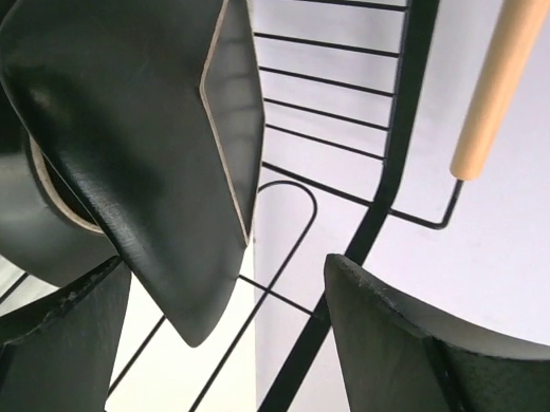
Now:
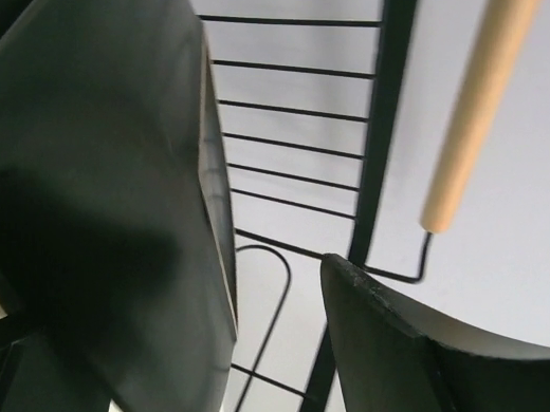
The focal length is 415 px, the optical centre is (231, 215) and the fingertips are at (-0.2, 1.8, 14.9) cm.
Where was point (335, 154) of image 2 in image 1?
[367, 92]
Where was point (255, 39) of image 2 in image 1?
out of view
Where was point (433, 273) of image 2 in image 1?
[459, 221]
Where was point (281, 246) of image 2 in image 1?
[311, 184]
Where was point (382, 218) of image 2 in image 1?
[410, 161]
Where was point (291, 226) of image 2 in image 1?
[322, 164]
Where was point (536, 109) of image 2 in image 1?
out of view
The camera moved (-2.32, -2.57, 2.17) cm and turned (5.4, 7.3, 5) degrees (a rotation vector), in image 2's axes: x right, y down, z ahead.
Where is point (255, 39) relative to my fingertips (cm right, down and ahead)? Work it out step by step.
Same point in image 1: out of view, so can't triangulate
Depth ≈ 29.6 cm
Right of the camera ≈ 1.8 cm
Down from the camera ≈ -12.7 cm
Offset = (right, down, depth) - fingertips = (1.8, -12.7, 29.6) - (-0.2, 1.8, 14.9) = (2.0, -14.5, 14.7) cm
Between the fingers? no
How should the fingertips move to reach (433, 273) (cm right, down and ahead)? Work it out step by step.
Same point in image 1: (459, 221)
Lens distortion: small
Without the rotation = (459, 221) rotated by (-5.4, -7.3, -5) degrees = (396, 242)
Parallax in x = 396 - 433 = -37 px
Pixels from centre = 396 - 231 = 165 px
Depth = (focal length · move right - pixels from centre · move ahead) / parallax = (415 · (-2.32) - 165 · 2.17) / (-37) = (-962.8 - 358.05) / (-37) = -1320.85 / (-37) = 35.7 cm
Right of the camera ≈ 17.6 cm
Down from the camera ≈ 5.0 cm
Offset = (right, down, depth) - fingertips = (17.6, 5.0, 35.7) - (-0.2, 1.8, 14.9) = (17.8, 3.2, 20.8) cm
Between the fingers? no
